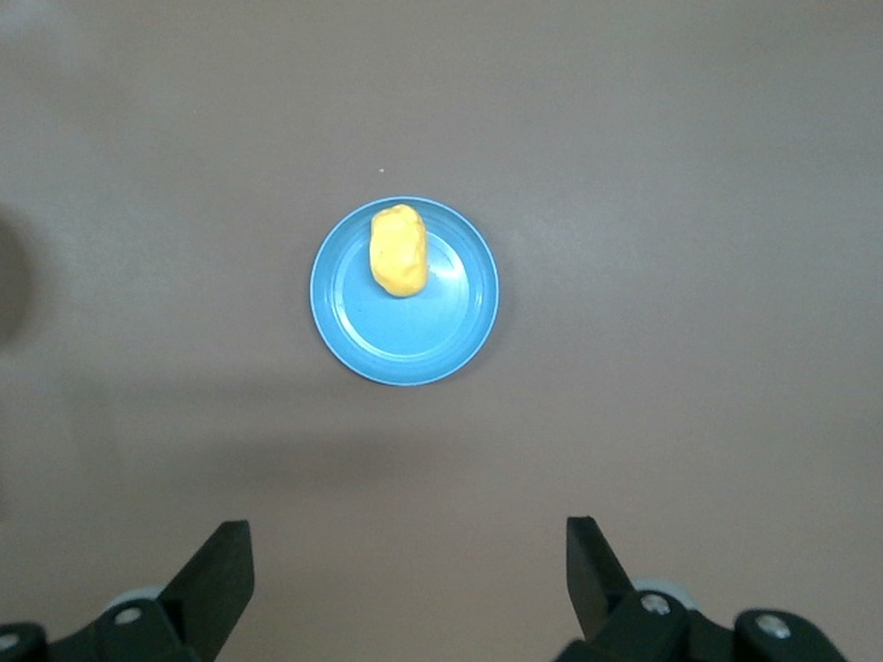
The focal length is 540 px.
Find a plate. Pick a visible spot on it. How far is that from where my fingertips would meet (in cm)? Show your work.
Where the fingertips would meet: at (409, 527), depth ≈ 16.4 cm
Plate: at (442, 324), depth ≈ 58.0 cm
Ahead = object depth - fingertip depth = 58.0 - 16.4 = 41.6 cm
Right of the fingertips ≈ 0.8 cm
Down from the fingertips ≈ -6.9 cm
Straight-line distance = √(ahead² + right² + down²) = √(41.6² + 0.8² + (-6.9)²) = 42.2 cm
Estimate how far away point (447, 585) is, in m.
0.606
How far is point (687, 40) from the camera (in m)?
0.567
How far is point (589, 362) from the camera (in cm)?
59.0
